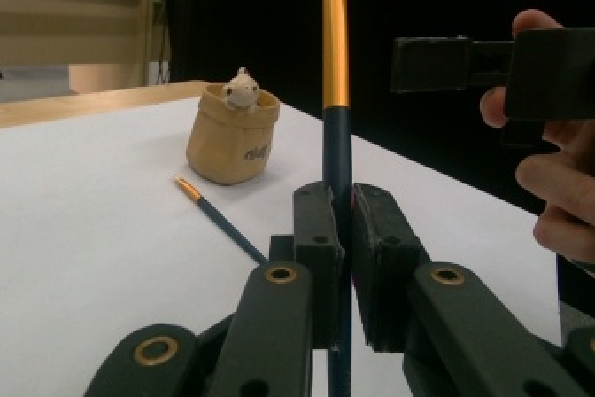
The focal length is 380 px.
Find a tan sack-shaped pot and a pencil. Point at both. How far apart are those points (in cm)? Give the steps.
Tan sack-shaped pot: at (229, 146), depth: about 34.4 cm
Pencil: at (208, 208), depth: about 31.8 cm
Offset across the image: about 5.7 cm
Depth offset = 34.4 - 31.8 = 2.6 cm
Total distance = sqrt(offset across the image^2 + depth offset^2) = sqrt(5.7^2 + 2.6^2) = 6.3 cm
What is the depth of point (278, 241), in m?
0.091
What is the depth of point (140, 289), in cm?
23.8
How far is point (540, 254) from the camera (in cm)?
40.3
